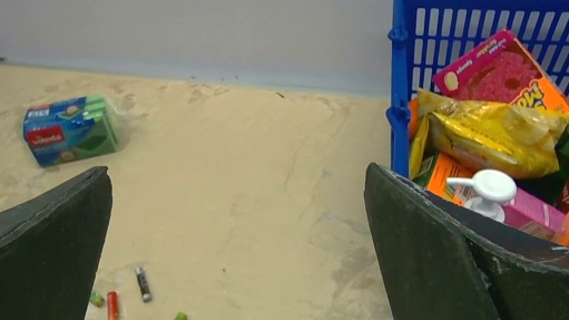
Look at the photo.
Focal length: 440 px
(1) How far away is the orange-red battery from the hand's fingertips? Answer in mm.
Solution: 401 mm
